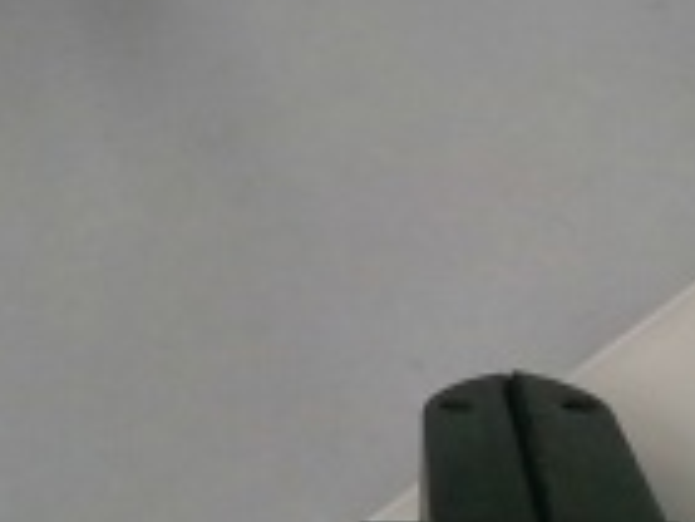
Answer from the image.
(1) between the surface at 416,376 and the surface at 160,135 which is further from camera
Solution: the surface at 160,135
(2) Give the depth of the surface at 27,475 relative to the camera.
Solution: approx. 162 millimetres
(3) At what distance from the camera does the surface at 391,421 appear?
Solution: approx. 151 millimetres
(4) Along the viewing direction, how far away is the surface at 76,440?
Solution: approx. 163 millimetres
